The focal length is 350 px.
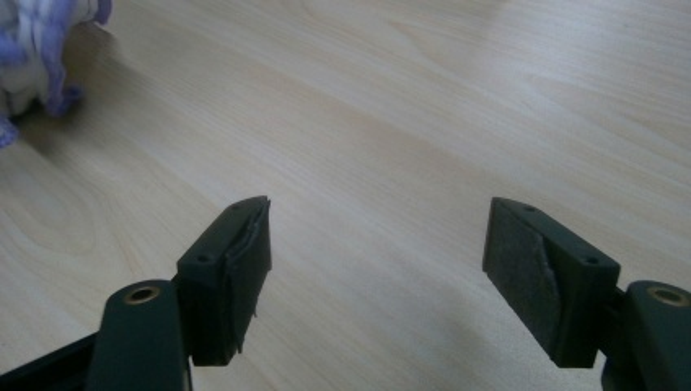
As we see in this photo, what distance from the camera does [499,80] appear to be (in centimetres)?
17.9

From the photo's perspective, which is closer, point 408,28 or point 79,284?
point 79,284

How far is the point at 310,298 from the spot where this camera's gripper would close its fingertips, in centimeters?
4.2

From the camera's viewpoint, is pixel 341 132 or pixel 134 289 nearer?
pixel 134 289

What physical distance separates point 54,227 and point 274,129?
0.109 m

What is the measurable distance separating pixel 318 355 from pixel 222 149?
0.107m

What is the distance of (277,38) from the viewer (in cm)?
21.5

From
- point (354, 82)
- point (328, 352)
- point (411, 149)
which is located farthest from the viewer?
point (354, 82)

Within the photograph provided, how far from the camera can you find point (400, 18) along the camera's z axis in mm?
213

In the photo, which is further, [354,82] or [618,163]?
[354,82]

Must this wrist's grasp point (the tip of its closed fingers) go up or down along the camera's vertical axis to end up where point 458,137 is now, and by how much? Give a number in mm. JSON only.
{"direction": "up", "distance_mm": 36}

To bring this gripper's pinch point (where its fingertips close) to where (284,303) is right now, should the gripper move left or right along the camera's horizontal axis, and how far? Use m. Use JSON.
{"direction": "left", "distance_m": 0.031}

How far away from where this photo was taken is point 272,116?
181mm

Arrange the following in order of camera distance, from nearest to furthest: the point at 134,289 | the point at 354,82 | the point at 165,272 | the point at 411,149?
1. the point at 134,289
2. the point at 165,272
3. the point at 411,149
4. the point at 354,82

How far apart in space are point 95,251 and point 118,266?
0.015m

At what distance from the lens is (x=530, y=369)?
11.3cm

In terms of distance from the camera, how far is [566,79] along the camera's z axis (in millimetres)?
176

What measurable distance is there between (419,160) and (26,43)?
0.190 m

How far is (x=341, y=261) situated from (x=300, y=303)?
0.022 m

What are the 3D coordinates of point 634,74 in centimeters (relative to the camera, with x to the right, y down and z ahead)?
(14.4, -6.1, 17.3)

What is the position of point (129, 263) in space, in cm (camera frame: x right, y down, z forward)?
(-8.9, 2.8, 14.7)

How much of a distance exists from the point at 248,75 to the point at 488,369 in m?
0.181

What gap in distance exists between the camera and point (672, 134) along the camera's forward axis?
153 millimetres

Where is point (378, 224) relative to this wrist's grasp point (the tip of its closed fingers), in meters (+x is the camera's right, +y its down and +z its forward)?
(0.005, 0.003, 0.033)

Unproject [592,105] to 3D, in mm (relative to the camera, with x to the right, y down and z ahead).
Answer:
(118, -43, 166)

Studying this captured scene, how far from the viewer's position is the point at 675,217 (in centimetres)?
13.4

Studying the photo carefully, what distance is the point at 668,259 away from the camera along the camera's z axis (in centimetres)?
12.6
